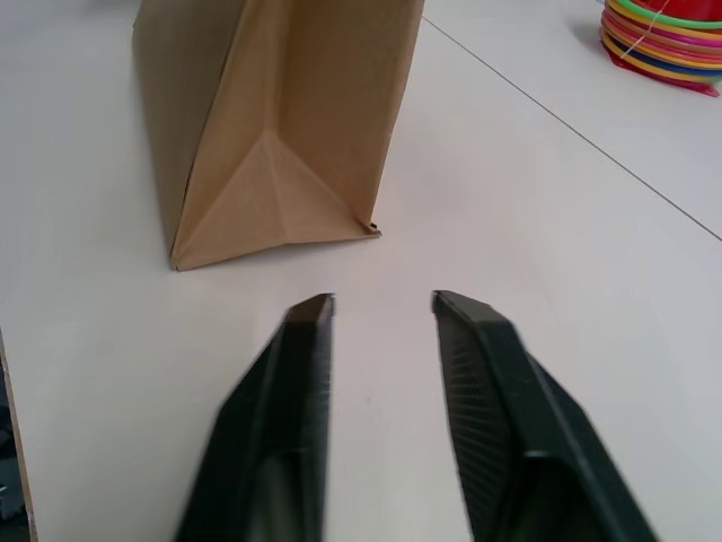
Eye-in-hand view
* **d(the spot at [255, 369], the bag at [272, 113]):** 18.1 centimetres
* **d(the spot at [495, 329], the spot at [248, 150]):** 18.2 centimetres
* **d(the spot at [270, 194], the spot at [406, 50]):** 9.9 centimetres
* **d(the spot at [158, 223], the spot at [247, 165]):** 5.5 centimetres
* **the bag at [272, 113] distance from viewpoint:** 22.3 centimetres
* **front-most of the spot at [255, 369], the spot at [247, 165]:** The spot at [255, 369]
